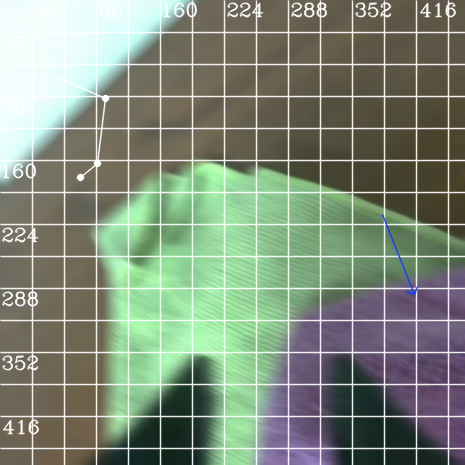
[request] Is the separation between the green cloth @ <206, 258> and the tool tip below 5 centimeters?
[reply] No
